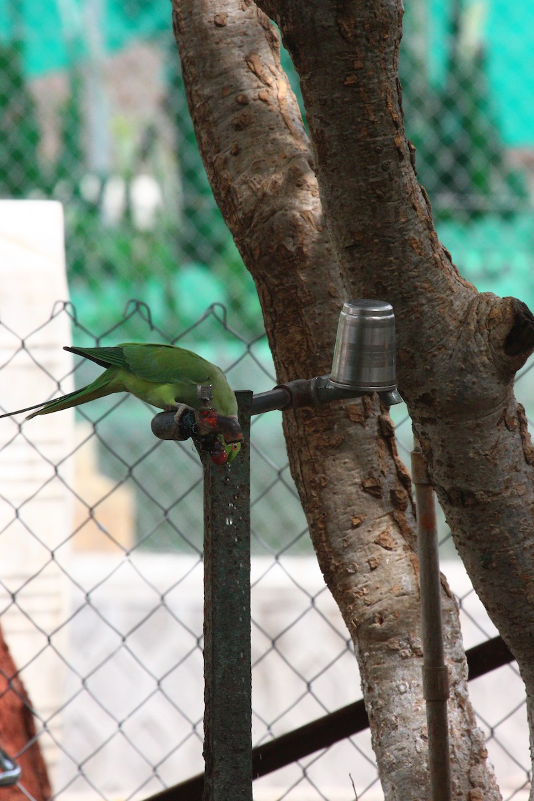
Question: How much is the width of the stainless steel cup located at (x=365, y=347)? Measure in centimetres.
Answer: 6 centimetres

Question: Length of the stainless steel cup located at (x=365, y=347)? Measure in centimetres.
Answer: 10 centimetres

